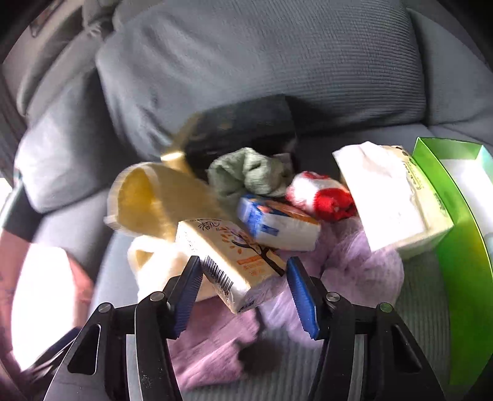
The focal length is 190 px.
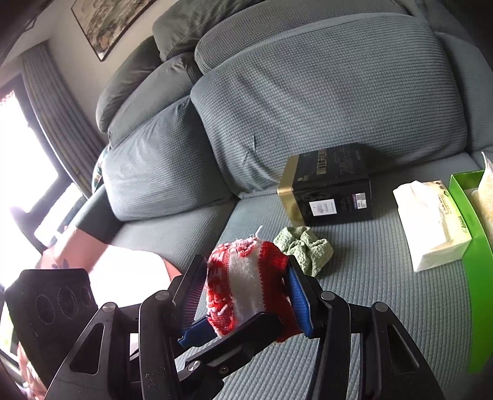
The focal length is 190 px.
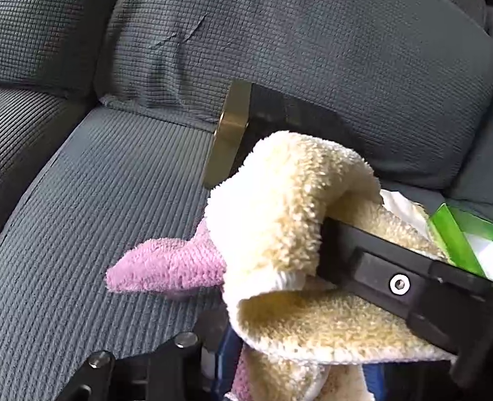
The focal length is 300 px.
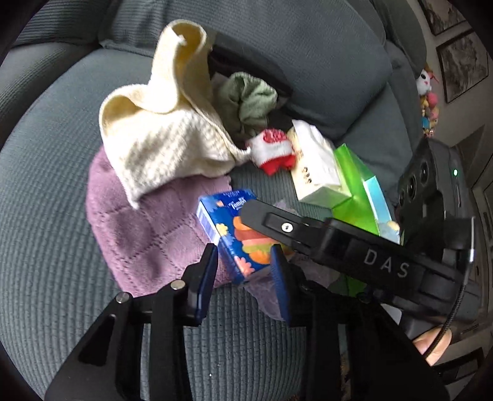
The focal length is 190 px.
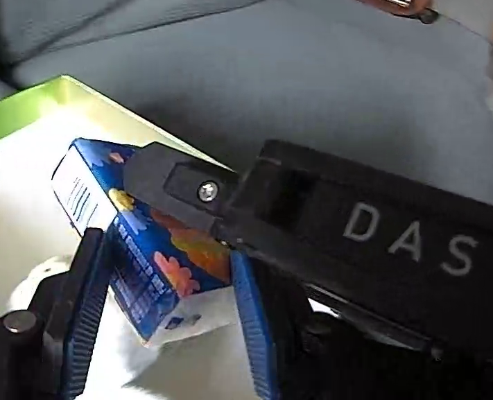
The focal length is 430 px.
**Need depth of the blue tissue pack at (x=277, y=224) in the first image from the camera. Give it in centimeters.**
Roughly 12.6 cm.

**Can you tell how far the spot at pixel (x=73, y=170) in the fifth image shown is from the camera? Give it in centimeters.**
Roughly 12.8 cm.

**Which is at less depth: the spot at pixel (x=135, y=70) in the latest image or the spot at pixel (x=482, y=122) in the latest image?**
The spot at pixel (x=135, y=70) in the latest image.

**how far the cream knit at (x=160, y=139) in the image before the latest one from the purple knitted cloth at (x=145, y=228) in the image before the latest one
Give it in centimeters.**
Roughly 6.2 cm.

